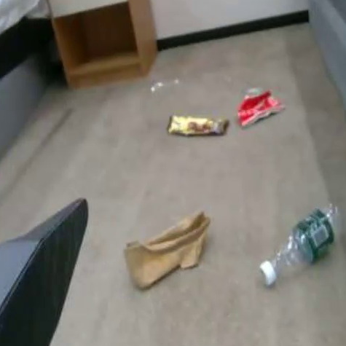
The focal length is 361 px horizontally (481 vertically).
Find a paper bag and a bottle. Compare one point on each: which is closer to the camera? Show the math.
Paper bag: pixel (168, 250), depth ≈ 74.7 cm
Bottle: pixel (304, 243), depth ≈ 66.9 cm
Compare the depths: 66.9 < 74.7
Answer: bottle
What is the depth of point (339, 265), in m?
0.678
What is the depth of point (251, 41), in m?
1.807
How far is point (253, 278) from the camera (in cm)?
69.8
